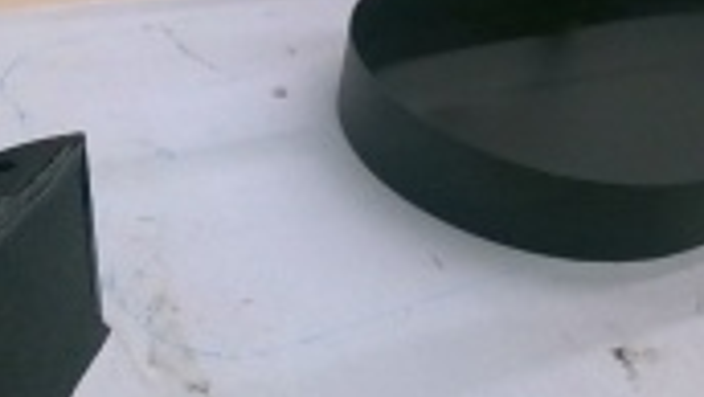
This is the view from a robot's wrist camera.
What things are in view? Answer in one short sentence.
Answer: A round dark tray-like container and part of a dark angular object are on a marked white surface.
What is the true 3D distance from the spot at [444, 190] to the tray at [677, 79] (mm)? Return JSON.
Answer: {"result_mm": 168}
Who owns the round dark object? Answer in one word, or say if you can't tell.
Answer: Unknown; the photo can't tell.
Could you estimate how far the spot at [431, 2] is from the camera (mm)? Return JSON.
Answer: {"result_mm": 372}
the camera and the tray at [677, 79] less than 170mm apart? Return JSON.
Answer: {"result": false}
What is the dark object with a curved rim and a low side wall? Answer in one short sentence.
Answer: It looks like a shallow round tray or dish.
